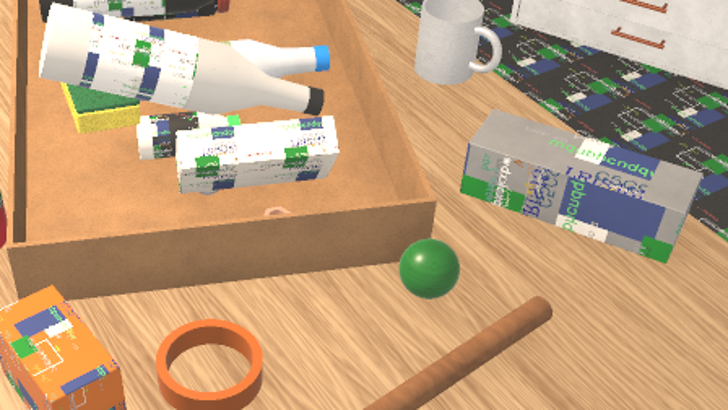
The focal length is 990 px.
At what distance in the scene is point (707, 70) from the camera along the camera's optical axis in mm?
2605

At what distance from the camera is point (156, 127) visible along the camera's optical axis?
105.9cm

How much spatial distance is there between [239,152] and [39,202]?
0.745ft

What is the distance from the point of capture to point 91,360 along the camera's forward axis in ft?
2.522

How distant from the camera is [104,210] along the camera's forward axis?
1.018 meters

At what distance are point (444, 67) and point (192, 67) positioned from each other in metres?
0.344

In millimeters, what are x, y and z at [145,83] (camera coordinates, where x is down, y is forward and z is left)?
(-124, 1003, 222)

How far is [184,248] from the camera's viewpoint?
91.3cm

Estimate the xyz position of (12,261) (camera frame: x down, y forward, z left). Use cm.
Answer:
(5.0, 87.2, 31.8)

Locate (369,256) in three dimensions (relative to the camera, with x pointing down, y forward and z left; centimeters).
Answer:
(5.0, 97.8, -0.5)

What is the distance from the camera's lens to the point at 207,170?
0.982 m

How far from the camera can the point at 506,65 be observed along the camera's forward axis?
2.649 meters

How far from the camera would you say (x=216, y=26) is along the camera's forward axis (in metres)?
1.311

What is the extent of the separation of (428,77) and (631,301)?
40.4cm

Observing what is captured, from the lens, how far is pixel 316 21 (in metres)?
1.333
